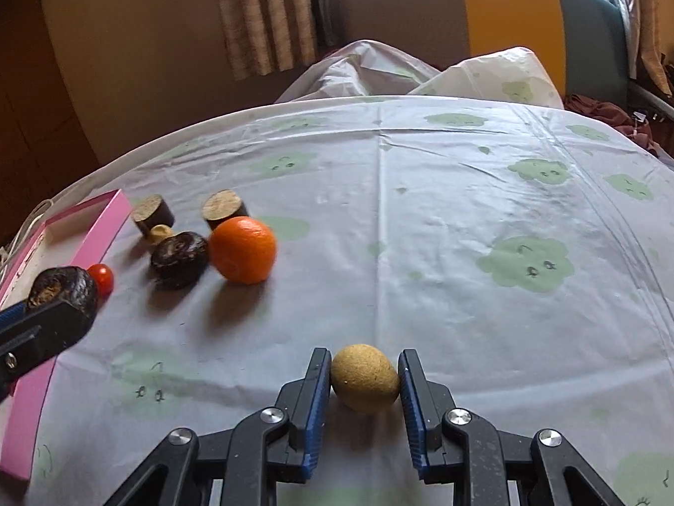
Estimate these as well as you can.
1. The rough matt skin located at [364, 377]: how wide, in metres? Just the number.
0.025
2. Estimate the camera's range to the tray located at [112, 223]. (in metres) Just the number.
0.231
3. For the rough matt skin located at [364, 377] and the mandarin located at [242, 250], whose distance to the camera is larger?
mandarin
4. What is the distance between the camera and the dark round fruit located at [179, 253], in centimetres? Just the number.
17.3
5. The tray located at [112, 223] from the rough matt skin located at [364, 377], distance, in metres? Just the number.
0.297
